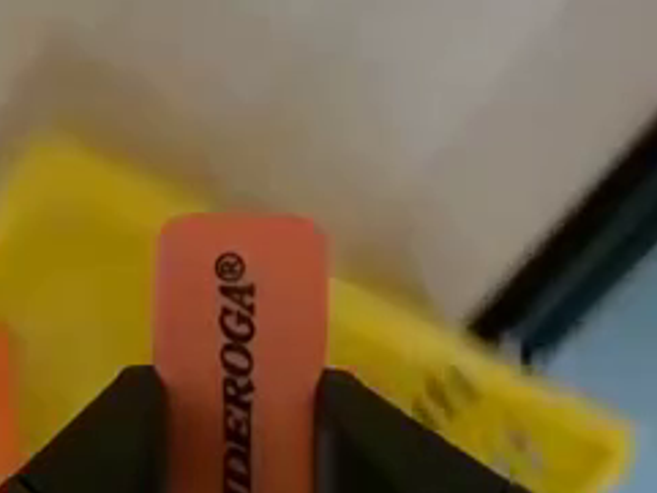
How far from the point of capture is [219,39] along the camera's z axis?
0.191m

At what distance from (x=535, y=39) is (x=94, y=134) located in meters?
0.107

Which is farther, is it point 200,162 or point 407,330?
point 200,162

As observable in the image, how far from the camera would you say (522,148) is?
23.6 cm

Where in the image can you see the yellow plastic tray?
(467,409)

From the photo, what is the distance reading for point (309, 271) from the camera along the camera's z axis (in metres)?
0.103

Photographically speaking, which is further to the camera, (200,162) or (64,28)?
(200,162)

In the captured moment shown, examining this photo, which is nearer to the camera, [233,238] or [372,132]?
[233,238]

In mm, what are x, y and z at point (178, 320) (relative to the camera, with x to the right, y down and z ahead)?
(-17, 8, 98)

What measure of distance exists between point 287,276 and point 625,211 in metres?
0.175

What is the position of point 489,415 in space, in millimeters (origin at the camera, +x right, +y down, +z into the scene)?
(38, 42, 231)

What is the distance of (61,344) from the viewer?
211 mm

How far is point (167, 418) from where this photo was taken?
0.094m

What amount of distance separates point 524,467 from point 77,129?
0.431 feet

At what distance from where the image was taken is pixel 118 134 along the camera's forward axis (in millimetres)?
193

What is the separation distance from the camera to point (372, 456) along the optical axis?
8.3cm

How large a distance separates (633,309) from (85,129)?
2.284 feet

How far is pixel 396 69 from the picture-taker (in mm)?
212
